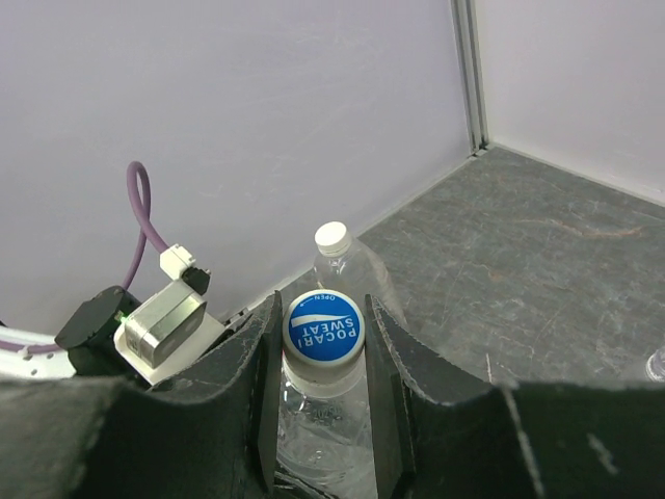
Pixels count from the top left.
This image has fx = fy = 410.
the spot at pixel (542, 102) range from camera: 736 mm
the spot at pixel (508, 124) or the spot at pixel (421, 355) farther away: The spot at pixel (508, 124)
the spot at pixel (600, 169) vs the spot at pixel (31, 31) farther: The spot at pixel (600, 169)
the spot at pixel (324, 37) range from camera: 669 mm
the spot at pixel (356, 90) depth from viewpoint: 742 mm
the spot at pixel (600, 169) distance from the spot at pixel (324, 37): 527 mm
